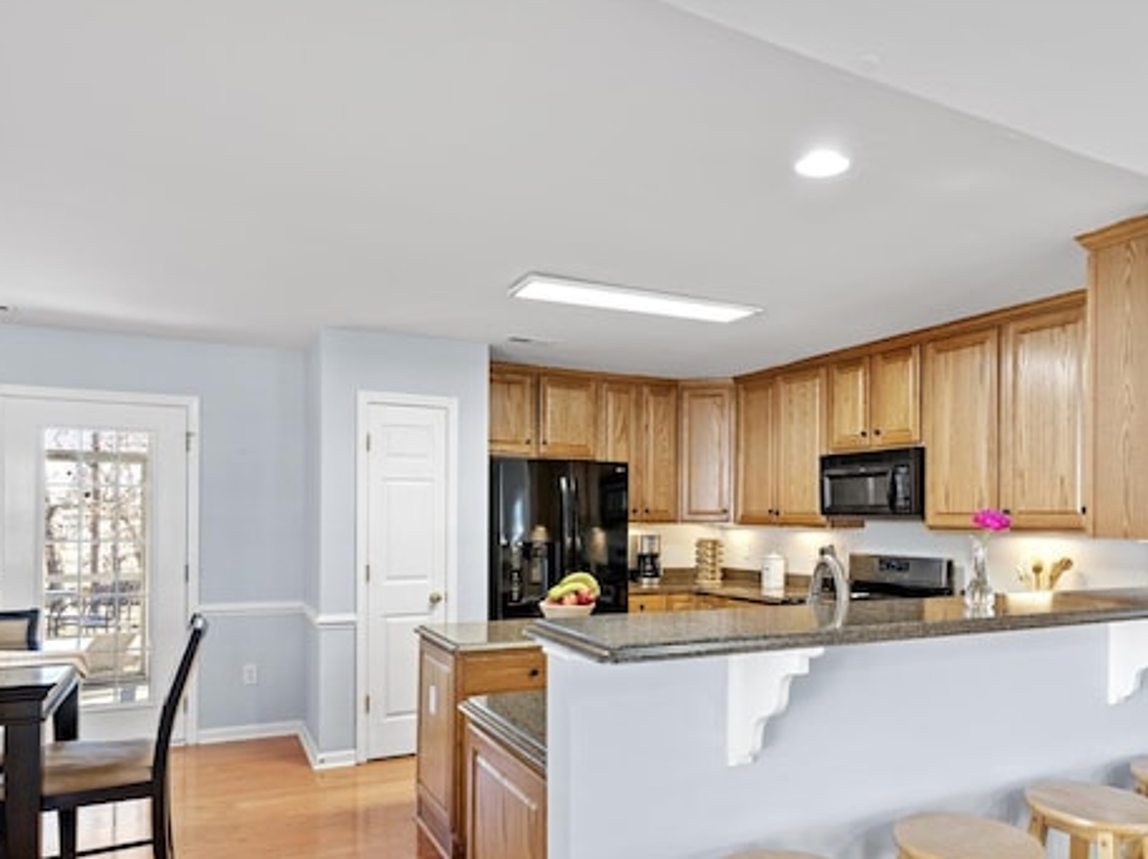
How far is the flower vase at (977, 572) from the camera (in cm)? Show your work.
Endpoints: (979, 537), (979, 618)
Physical size ~ 21.1 cm
Apparent size = 618 - 537 = 81 px
Focal length ~ 820 px
Depth = focal length * physical size / apparent size = 820 * 21.1 / 81 = 213.6 cm
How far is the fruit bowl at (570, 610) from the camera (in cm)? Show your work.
Endpoints: (539, 610), (593, 612)
Physical size ~ 21.8 cm
Apparent size = sqrt((593 - 539)**2 + (612 - 610)**2) = 54 px
Depth = focal length * physical size / apparent size = 820 * 21.8 / 54 = 331.0 cm
